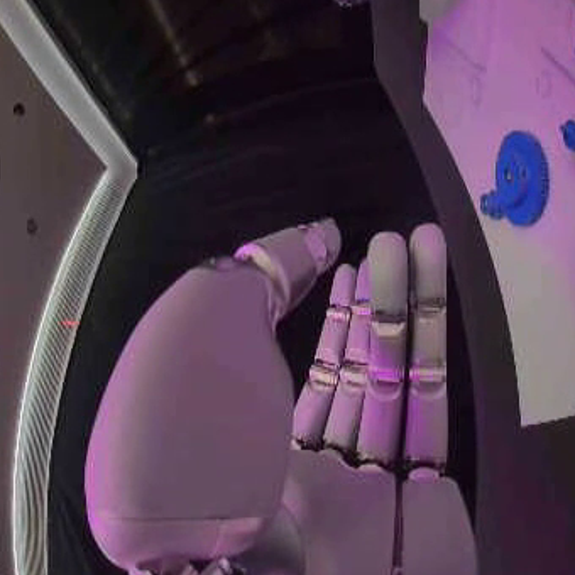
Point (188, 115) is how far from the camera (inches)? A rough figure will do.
43 in
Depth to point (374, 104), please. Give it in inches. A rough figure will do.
32 in
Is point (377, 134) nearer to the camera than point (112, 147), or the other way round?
point (377, 134)
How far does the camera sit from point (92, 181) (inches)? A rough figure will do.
42 in
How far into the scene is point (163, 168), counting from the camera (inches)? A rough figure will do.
46 in
